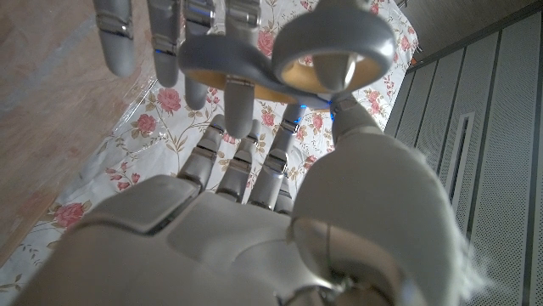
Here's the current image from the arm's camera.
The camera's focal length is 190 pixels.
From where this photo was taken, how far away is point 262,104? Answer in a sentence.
Point 262,104 has a depth from the camera of 66.6 centimeters.
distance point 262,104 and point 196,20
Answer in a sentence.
The actual distance between point 262,104 and point 196,20 is close to 56.8 centimeters.
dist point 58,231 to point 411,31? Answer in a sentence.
The estimated distance from point 411,31 to point 58,231 is 153.1 centimeters.
